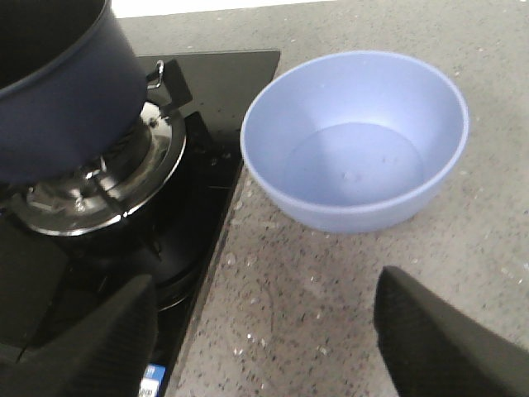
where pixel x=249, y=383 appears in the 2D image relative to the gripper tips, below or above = Below
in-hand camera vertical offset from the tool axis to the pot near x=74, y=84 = Up: 1.6 in
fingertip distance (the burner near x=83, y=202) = 11.5 in
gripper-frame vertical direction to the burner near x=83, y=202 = Down
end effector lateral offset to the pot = Left: 4.9 in
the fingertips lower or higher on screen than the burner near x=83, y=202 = Lower
